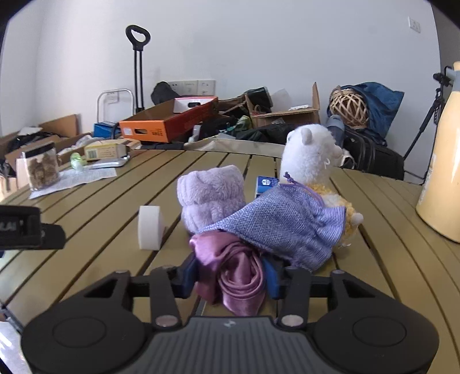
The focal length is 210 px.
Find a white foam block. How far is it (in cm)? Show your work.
Pixel: (149, 227)
Edge pixels: (151, 205), (151, 250)
Apparent size = 250 - 205 = 45 px
True size ≈ 4.5 cm
Distance from the camera = focal length × true size / apparent size = 210 × 4.5 / 45 = 21.0 cm
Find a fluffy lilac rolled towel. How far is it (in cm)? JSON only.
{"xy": [211, 198], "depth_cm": 18.8}
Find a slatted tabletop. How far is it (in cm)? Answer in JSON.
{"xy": [109, 218], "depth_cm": 25.1}
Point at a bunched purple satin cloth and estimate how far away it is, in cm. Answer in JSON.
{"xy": [233, 276], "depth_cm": 12.4}
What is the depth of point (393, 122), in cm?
85.3
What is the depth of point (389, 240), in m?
0.226
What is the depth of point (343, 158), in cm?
54.3
